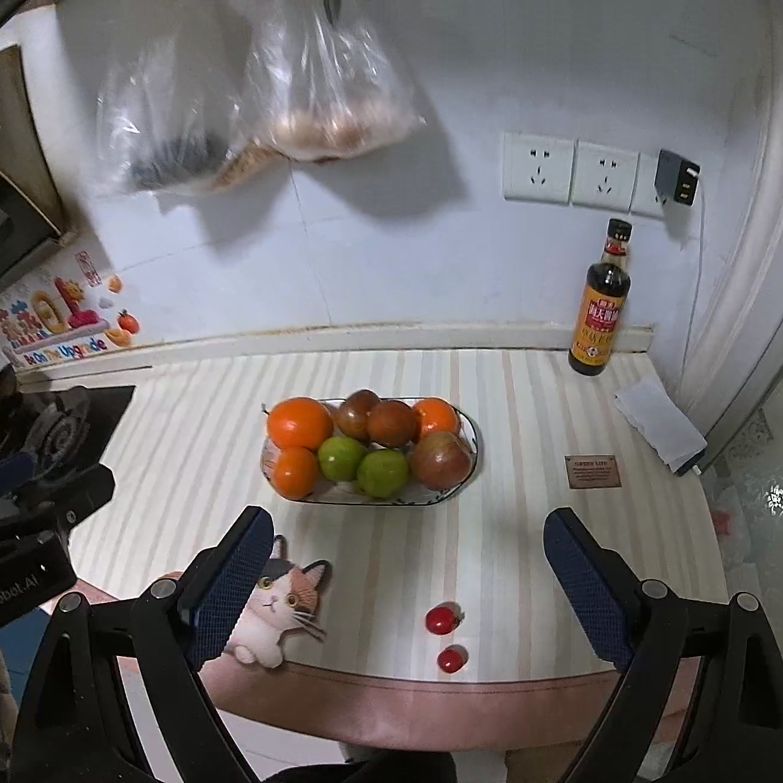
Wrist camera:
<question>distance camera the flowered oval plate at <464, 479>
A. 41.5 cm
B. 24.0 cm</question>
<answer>A.</answer>
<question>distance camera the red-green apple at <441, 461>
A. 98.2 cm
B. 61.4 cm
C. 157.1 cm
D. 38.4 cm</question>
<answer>D.</answer>
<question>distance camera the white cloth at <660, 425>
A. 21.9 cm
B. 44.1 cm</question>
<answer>B.</answer>
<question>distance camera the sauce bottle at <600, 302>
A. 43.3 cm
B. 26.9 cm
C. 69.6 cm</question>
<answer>A.</answer>
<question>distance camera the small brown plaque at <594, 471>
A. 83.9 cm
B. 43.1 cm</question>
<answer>B.</answer>
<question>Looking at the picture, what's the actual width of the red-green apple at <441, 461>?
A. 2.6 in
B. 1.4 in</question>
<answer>A.</answer>
